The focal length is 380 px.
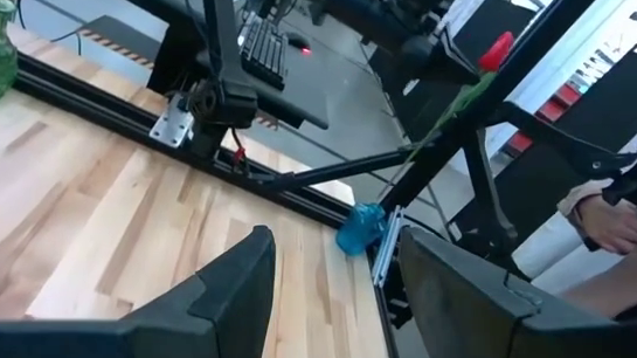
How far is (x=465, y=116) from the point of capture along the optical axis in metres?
0.62

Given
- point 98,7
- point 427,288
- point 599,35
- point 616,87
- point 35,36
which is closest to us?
point 427,288

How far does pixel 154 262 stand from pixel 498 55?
48.1 cm

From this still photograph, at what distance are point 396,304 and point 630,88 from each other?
96.42 inches

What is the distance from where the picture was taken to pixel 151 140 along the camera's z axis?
0.61 m

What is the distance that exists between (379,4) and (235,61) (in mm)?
270

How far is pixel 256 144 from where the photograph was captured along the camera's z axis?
0.80m

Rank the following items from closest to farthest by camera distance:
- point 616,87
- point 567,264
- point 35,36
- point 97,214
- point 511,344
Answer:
point 511,344, point 97,214, point 35,36, point 567,264, point 616,87

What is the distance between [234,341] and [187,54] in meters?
0.89

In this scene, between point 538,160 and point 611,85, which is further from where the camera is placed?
point 538,160

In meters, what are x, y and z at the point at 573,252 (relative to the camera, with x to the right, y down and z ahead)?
(1.393, 0.399, 2.103)

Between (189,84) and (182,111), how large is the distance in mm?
215

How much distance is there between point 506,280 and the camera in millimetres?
73

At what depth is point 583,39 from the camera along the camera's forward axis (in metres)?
3.72

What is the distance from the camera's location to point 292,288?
0.56 meters

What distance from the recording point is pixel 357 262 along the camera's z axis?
700 millimetres

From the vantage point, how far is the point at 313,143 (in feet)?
10.01

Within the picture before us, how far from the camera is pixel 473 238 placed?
2.656 ft

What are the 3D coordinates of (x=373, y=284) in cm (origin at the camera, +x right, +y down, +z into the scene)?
(9.7, 18.8, 67.8)

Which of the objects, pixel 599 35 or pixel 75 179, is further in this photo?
pixel 599 35

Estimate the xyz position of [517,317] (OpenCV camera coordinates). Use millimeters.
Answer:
(31, 22, 60)

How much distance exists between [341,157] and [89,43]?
6.474 feet

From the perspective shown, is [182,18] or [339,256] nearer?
[339,256]
